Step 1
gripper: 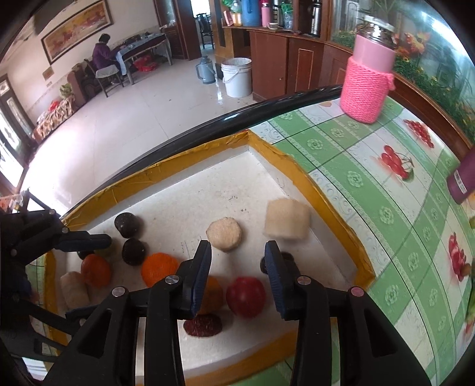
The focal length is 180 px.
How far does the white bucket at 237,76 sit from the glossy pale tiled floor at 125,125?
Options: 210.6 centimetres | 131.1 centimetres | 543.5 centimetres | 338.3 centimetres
131.1 centimetres
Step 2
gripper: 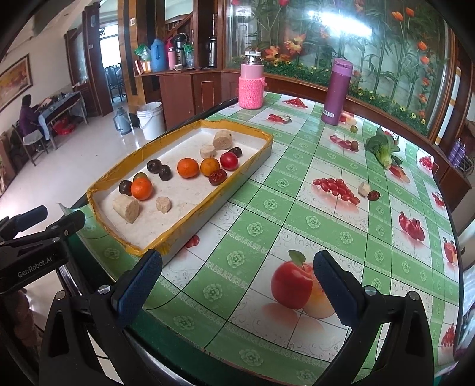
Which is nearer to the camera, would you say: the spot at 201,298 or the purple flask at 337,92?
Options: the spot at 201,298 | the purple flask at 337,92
the spot at 201,298
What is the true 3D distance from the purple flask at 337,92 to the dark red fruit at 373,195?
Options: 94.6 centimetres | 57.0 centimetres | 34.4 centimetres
34.4 centimetres
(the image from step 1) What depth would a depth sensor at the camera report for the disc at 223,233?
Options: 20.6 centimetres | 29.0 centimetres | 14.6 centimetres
14.6 centimetres
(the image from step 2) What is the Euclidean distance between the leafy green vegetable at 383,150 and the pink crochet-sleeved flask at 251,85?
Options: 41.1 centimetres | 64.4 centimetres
41.1 centimetres
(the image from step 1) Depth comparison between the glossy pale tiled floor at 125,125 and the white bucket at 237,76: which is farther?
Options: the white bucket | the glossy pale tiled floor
the glossy pale tiled floor
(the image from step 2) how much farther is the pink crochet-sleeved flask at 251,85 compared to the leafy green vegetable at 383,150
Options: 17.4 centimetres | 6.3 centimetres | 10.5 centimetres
10.5 centimetres
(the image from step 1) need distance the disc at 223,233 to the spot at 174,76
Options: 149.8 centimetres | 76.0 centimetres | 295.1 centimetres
295.1 centimetres
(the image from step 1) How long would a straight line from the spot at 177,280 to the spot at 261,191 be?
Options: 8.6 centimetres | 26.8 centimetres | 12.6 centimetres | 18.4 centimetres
12.6 centimetres
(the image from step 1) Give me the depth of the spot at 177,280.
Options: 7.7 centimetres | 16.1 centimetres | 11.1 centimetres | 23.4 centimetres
7.7 centimetres
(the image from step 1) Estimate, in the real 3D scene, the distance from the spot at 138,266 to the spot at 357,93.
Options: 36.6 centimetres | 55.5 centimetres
36.6 centimetres
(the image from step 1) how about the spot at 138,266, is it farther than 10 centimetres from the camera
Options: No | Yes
Yes
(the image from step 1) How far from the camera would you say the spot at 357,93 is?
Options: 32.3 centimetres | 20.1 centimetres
20.1 centimetres
